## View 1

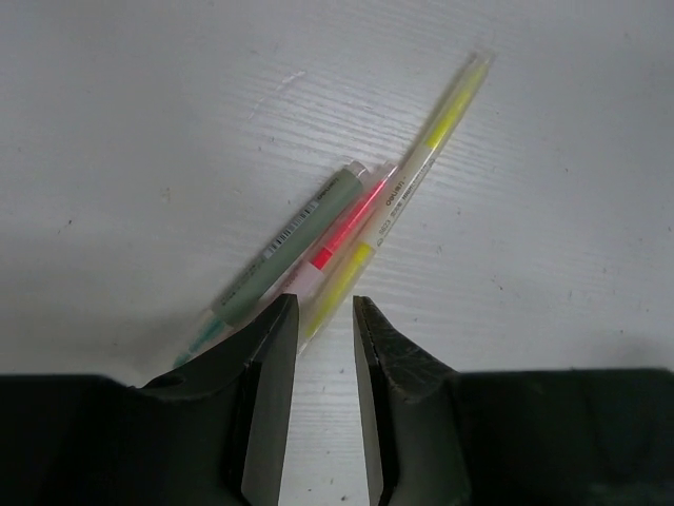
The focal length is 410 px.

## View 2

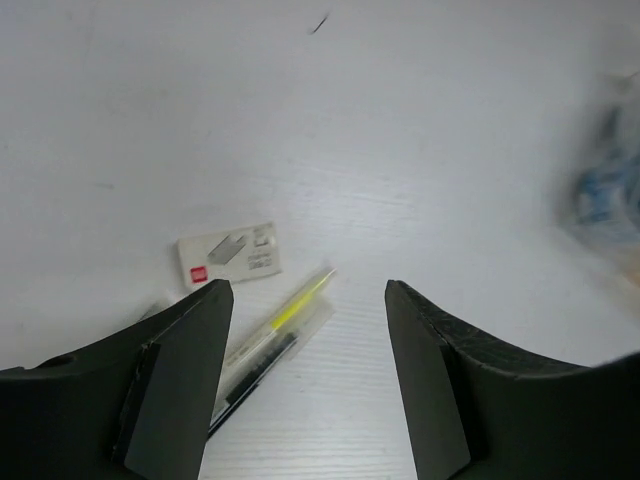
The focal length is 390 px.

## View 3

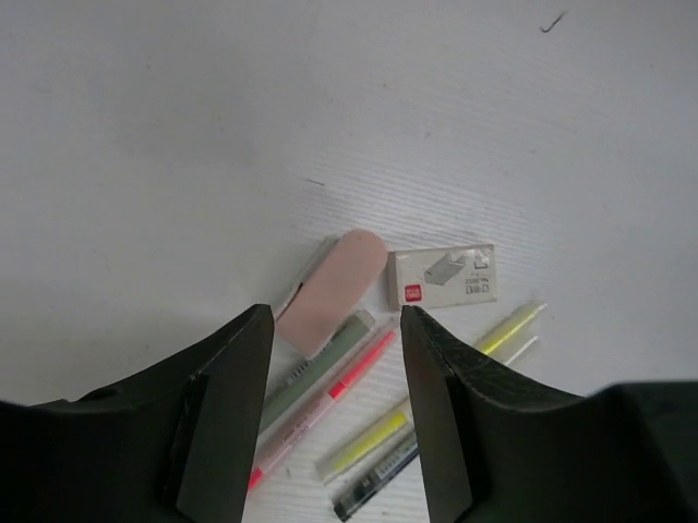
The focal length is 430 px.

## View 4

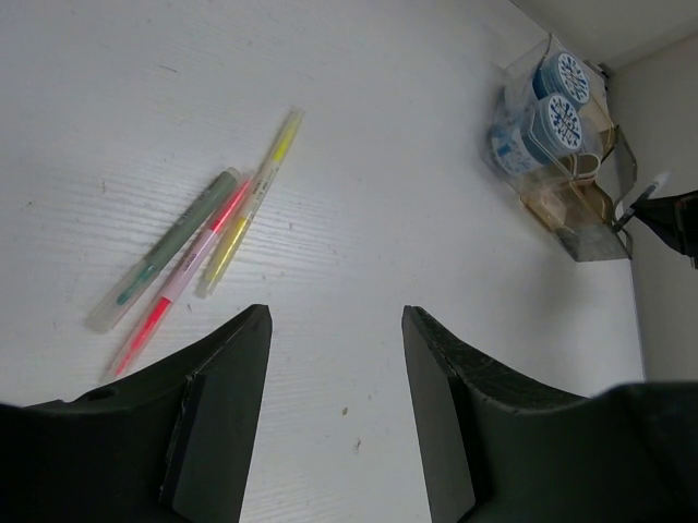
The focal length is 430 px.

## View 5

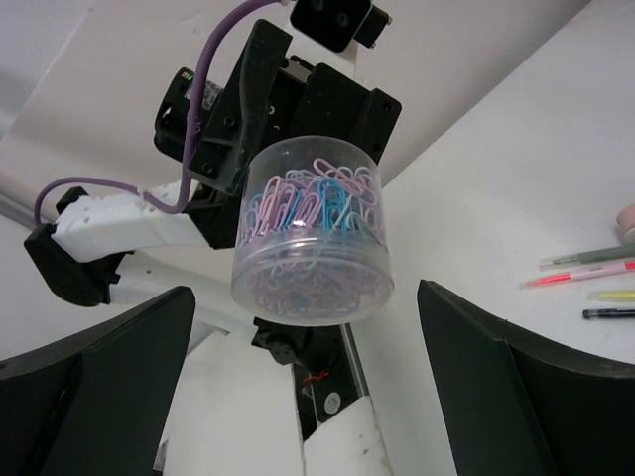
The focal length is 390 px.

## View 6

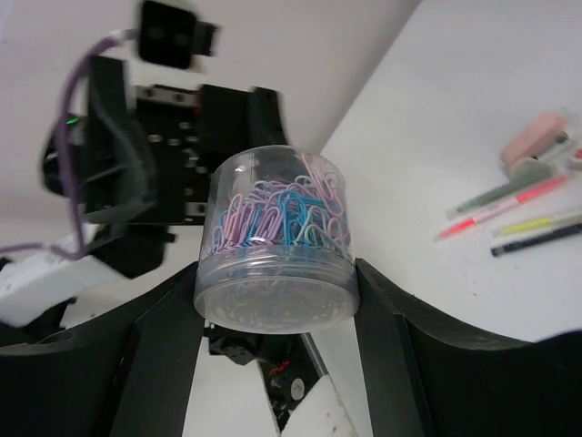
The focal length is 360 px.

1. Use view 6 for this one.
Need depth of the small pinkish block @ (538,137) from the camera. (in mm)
342 millimeters
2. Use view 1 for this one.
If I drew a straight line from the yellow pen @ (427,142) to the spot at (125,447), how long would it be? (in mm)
166 millimeters
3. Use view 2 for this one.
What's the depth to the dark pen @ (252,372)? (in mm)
233 millimeters
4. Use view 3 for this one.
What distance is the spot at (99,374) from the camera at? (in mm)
197 millimeters
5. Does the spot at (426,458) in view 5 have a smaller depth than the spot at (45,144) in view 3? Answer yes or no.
no
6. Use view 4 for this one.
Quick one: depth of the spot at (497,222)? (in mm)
459 millimeters
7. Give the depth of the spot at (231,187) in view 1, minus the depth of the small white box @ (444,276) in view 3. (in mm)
-57 millimeters
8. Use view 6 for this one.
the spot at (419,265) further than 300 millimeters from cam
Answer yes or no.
yes
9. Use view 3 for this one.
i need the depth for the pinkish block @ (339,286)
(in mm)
184 millimeters
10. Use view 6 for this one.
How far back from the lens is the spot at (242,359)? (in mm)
525 millimeters
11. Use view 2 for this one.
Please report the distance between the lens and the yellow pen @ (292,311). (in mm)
242 millimeters
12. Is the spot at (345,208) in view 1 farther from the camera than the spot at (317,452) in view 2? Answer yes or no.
no
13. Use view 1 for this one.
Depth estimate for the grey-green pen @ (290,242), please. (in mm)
162 millimeters
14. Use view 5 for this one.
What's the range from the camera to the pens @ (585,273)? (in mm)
396 millimeters
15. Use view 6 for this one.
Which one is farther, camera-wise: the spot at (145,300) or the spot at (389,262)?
the spot at (389,262)
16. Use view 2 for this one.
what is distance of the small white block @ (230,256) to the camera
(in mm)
222 millimeters
